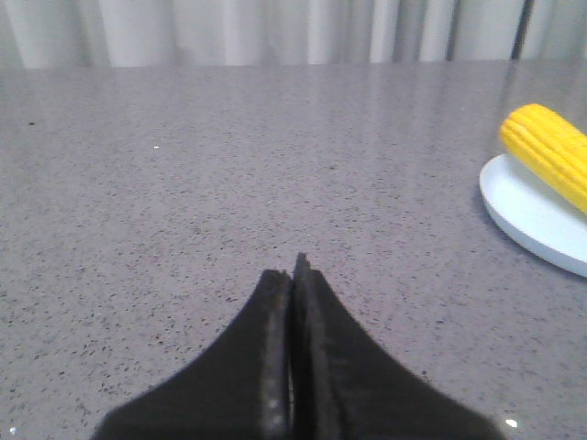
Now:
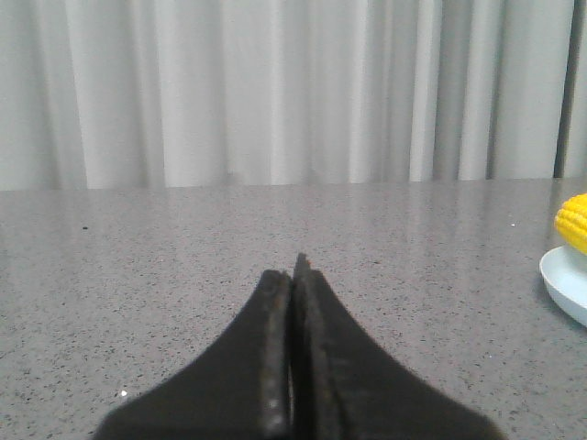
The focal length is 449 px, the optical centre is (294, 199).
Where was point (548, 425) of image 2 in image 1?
[464, 333]
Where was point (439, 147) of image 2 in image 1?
[403, 24]
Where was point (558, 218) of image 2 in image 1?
[503, 127]
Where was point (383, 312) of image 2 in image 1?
[336, 224]
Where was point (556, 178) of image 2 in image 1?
[513, 60]
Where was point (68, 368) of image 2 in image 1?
[43, 292]
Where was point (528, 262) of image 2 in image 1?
[472, 166]
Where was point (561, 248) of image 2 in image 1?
[503, 156]
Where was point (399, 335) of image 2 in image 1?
[348, 248]
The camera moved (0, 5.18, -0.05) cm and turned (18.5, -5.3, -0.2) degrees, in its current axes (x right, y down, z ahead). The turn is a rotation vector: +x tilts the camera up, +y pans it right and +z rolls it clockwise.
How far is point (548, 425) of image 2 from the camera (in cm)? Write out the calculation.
Same point in image 1: (464, 333)
Lens distortion: small
Without the rotation = (464, 333) rotated by (-18.5, 5.3, 0.2) degrees = (548, 527)
Disparity in y = 527 - 425 = 102 px
Pixels from centre = 527 - 199 = 328 px
Depth = (focal length · move down - pixels from centre · move ahead) / disparity = (449 · 5.18 - 328 · (-0.05)) / 102 = (2325.82 - (-16.4)) / 102 = 2342.22 / 102 = 23.0 cm
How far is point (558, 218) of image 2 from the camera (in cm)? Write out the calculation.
Same point in image 1: (503, 127)
Lens distortion: small
Without the rotation = (503, 127) rotated by (-18.5, 5.3, 0.2) degrees = (556, 274)
Disparity in y = 274 - 218 = 56 px
Pixels from centre = 274 - 199 = 75 px
Depth = (focal length · move down - pixels from centre · move ahead) / disparity = (449 · 5.18 - 75 · (-0.05)) / 56 = (2325.82 - (-3.75)) / 56 = 2329.57 / 56 = 41.6 cm
